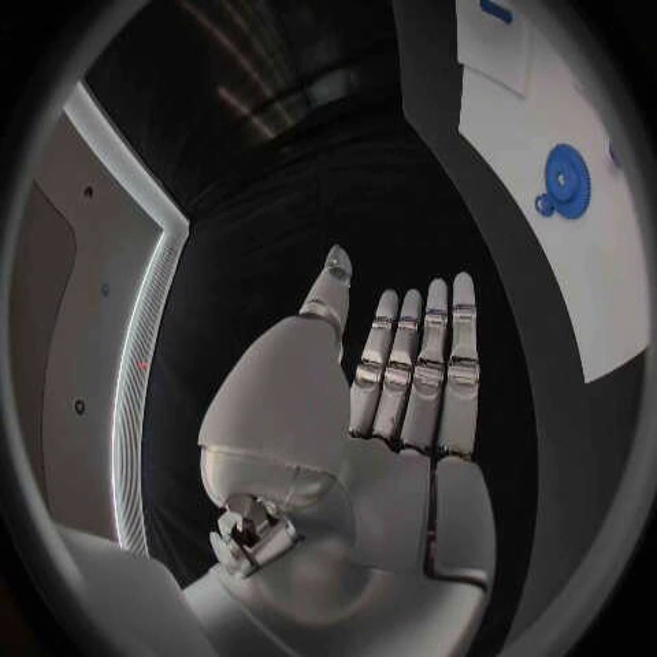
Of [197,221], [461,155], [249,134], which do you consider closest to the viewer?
[461,155]

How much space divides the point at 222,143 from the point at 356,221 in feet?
3.489

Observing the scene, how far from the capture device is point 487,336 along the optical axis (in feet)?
1.446

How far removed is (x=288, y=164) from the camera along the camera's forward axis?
3.402 ft

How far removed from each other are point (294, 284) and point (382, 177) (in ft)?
1.917

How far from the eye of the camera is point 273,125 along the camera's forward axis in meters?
0.832

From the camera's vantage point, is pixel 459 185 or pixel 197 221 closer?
pixel 459 185

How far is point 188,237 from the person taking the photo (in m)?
1.275

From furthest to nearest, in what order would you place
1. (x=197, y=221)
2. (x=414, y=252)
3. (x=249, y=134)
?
(x=197, y=221)
(x=249, y=134)
(x=414, y=252)

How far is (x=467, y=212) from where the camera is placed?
57.6 centimetres

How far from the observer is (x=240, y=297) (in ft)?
2.675

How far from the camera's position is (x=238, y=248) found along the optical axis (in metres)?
0.932

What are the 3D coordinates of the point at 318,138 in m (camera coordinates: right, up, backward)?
(-0.084, 0.936, -0.913)

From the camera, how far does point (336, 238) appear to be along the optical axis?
0.732 meters

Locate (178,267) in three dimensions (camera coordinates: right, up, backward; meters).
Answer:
(-1.242, 0.401, -1.175)

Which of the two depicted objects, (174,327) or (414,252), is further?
(174,327)

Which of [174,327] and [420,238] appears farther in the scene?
[174,327]

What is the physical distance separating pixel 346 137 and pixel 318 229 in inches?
23.11

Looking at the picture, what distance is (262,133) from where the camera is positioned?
86.9 cm

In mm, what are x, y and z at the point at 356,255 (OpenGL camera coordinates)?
(93, 225, -680)

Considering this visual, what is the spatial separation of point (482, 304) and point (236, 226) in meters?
1.296

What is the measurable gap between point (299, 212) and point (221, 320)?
1.892 ft

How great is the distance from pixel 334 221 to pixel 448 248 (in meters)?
0.476
